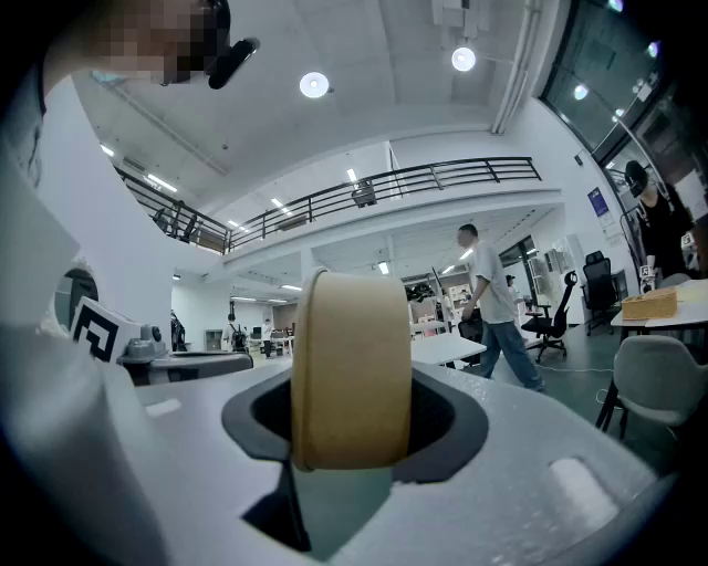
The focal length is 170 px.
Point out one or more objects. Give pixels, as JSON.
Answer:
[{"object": "container", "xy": [351, 366]}]

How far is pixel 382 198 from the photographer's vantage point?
284.0 cm

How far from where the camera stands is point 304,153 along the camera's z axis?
3.35 metres

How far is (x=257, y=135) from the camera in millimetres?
2983

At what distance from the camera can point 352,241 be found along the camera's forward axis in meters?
2.84

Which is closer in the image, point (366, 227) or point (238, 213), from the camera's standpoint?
point (366, 227)

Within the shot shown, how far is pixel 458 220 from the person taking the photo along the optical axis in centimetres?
245.2

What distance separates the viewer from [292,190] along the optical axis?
18.204 feet

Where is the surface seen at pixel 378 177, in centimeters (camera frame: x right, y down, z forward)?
(49.6, -194.9, 294.0)

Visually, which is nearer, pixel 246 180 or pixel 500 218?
pixel 500 218

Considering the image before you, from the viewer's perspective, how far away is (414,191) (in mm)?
2702

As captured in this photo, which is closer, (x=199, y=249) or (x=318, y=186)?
(x=199, y=249)

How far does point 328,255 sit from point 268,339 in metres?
4.45

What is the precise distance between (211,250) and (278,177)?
247.2 centimetres

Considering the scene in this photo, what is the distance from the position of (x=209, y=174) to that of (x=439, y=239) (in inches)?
261.53

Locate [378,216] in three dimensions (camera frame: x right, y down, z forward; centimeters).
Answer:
(41.5, -100.5, 260.4)

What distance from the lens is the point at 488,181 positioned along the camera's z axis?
241.7 centimetres

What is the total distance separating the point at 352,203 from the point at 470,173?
243.2cm
